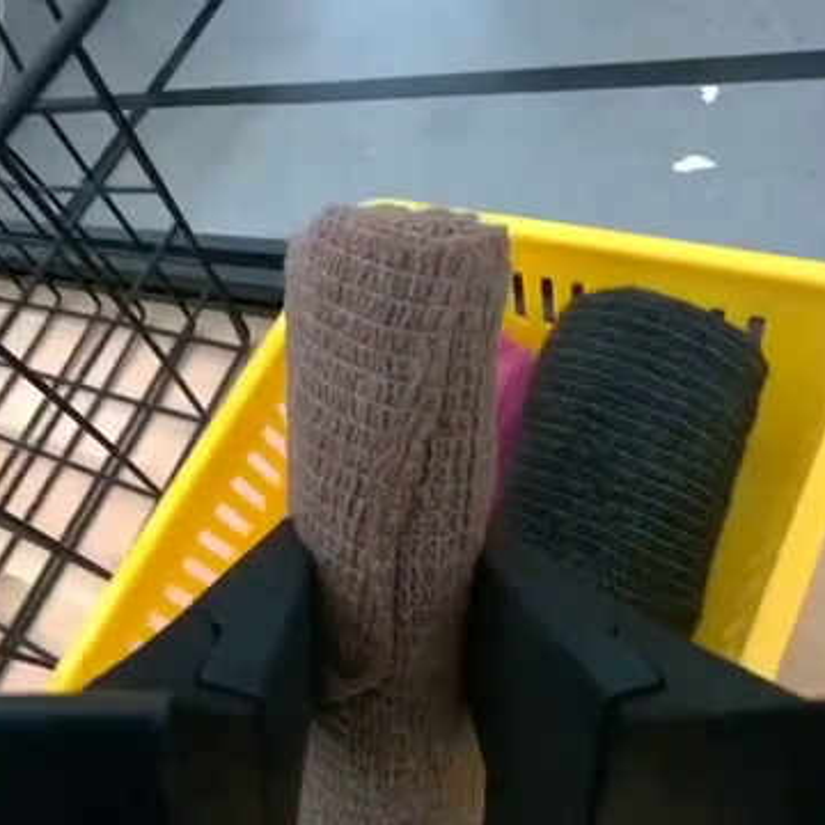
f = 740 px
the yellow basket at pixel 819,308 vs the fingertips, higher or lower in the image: higher
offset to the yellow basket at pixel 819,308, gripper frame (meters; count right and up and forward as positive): (0.079, 0.029, 0.031)
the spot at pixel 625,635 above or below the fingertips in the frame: below
